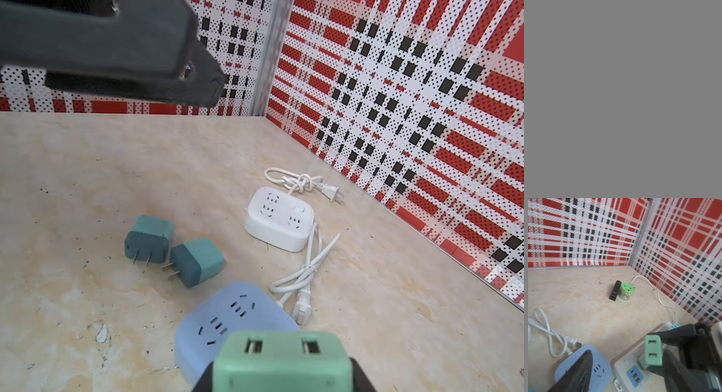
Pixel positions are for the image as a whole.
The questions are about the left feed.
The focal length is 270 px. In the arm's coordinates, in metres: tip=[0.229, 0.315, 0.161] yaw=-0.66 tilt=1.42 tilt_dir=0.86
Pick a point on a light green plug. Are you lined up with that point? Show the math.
Light green plug: pixel (280, 391)
Spot straight below the gripper: (274, 379)
Offset right in the image ≈ -0.004 m
Offset up in the image ≈ -0.013 m
Image right, in the arm's axes = (cos(yaw), sin(yaw)) = (cos(-0.66), sin(-0.66)) = (0.790, -0.613)
Image up, in the arm's axes = (-sin(yaw), cos(yaw)) = (0.613, 0.790)
Move = offset right · image right + offset up · image up = -0.004 · (0.790, -0.613) + (-0.013) · (0.613, 0.790) = (-0.011, -0.008) m
Goal = tip + move = (0.229, 0.315) + (-0.011, -0.008) = (0.218, 0.307) m
Length of the move = √((-0.011)² + (-0.008)²) = 0.014 m
Lined up (within 0.02 m)? 0.014 < 0.02, so yes
